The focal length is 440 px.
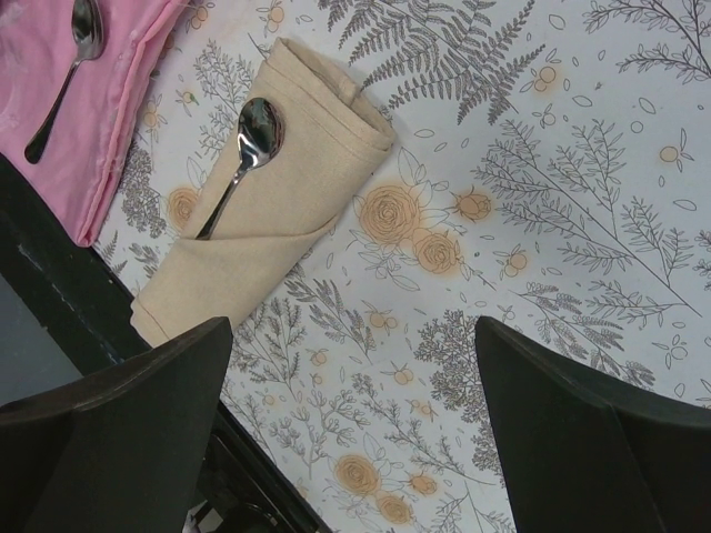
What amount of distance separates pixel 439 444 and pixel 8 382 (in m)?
0.506

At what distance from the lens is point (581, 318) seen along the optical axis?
0.271 meters

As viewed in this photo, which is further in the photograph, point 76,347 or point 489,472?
point 76,347

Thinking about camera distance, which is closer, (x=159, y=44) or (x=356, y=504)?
(x=159, y=44)

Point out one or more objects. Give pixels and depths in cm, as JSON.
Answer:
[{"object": "longer silver spoon", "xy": [82, 44], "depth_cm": 33.7}, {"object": "narrow case", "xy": [257, 222], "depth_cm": 30.8}, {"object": "small silver spoon", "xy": [250, 133], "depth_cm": 28.5}]

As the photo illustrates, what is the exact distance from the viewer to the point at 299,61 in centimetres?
27.1

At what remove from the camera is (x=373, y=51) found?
274 mm

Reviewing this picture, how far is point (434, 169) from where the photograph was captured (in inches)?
10.99

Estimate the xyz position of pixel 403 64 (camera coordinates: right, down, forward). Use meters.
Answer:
(0.030, -0.128, 0.270)

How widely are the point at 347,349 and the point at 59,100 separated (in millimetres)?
322

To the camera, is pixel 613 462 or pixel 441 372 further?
pixel 441 372

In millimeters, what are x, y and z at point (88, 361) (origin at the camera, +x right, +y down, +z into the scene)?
(-277, 93, 447)

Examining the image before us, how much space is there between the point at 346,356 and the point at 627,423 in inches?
10.99

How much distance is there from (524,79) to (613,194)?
0.275 ft

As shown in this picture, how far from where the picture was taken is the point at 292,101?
28.0 cm

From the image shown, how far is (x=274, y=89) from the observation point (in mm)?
284

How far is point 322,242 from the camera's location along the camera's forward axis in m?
0.320

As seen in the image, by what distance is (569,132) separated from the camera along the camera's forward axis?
24.8cm
